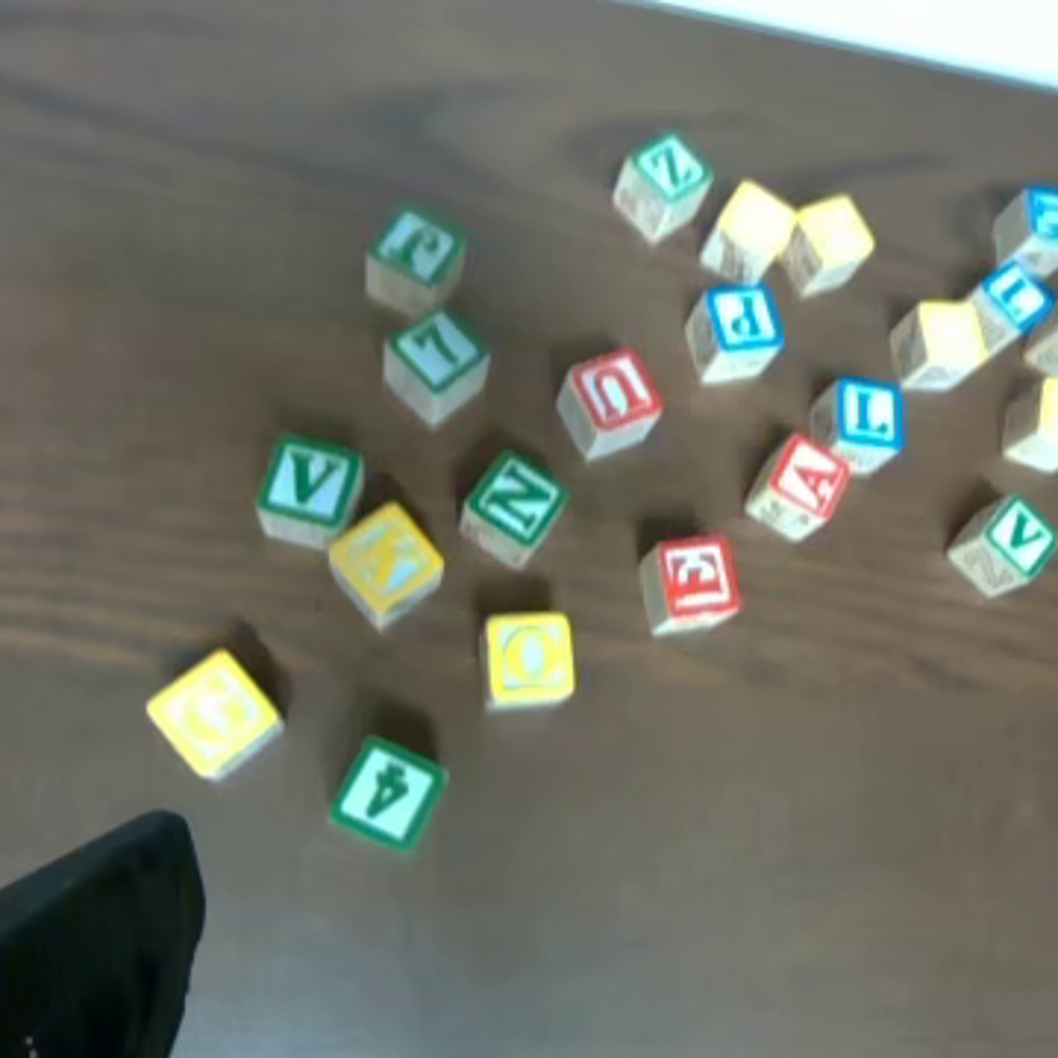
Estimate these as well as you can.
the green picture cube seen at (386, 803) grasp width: 0.031 m
